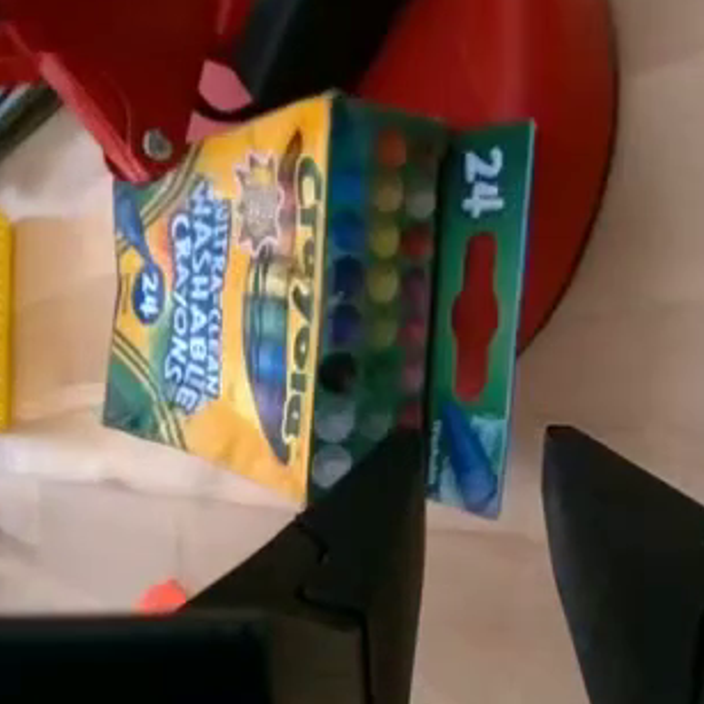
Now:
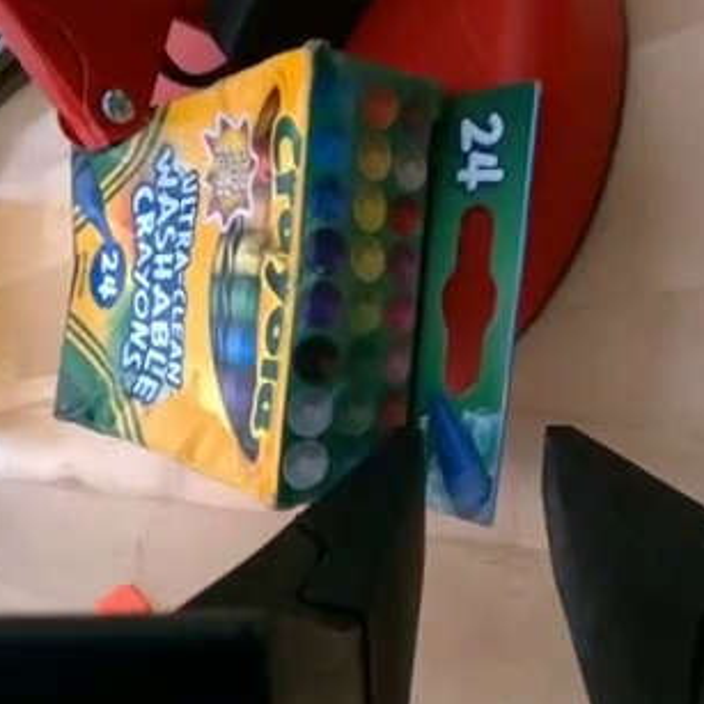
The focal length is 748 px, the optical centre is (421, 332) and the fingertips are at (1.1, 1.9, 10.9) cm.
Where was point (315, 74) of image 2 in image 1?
[333, 121]
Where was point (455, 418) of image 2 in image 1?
[464, 423]
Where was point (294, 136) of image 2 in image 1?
[316, 175]
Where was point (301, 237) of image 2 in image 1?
[323, 265]
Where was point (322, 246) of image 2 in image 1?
[342, 273]
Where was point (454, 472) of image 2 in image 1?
[464, 471]
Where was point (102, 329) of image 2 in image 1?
[144, 344]
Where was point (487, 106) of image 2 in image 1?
[488, 142]
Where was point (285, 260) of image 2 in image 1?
[310, 284]
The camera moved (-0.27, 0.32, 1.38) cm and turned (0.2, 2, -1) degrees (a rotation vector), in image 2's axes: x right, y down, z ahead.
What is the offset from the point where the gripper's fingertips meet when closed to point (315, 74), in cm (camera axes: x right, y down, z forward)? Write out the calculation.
Same point in image 1: (333, 121)
Lens distortion: small
Corrected for the turn = (333, 121) rotated by (-0.2, -2, 1) degrees = (310, 121)
Disparity in y = 121 - 74 = 47 px
Pixels from centre = 121 - 332 = -211 px
Depth = (focal length · move down - pixels from centre · move ahead) / disparity = (748 · 0.32 - (-211) · 1.38) / 47 = (239.36 - (-291.18)) / 47 = 530.54 / 47 = 11.3 cm
Right of the camera = (x - centre x) · depth / focal length = (315 - 421) · 11.3 / 748 = -1.6 cm
Down from the camera = (y - centre y) · depth / focal length = (74 - 332) · 11.3 / 748 = -3.9 cm
Offset = (right, down, depth) - fingertips = (-1.6, -3.9, 11.3) - (1.1, 1.9, 10.9) = (-2.7, -5.8, 0.4) cm
Between the fingers? no
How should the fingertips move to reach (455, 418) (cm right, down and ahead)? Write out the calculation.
Same point in image 1: (464, 423)
Lens distortion: small
Corrected for the turn = (464, 423) rotated by (-0.2, -2, 1) degrees = (436, 426)
Disparity in x = 436 - 455 = -19 px
Pixels from centre = 436 - 421 = 15 px
Depth = (focal length · move right - pixels from centre · move ahead) / disparity = (748 · (-0.27) - 15 · 1.38) / (-19) = (-201.96 - 20.7) / (-19) = -222.66 / (-19) = 11.7 cm
Right of the camera = (x - centre x) · depth / focal length = (455 - 421) · 11.7 / 748 = 0.5 cm
Down from the camera = (y - centre y) · depth / focal length = (418 - 332) · 11.7 / 748 = 1.3 cm
Offset = (right, down, depth) - fingertips = (0.5, 1.3, 11.7) - (1.1, 1.9, 10.9) = (-0.6, -0.6, 0.8) cm
Between the fingers? maybe
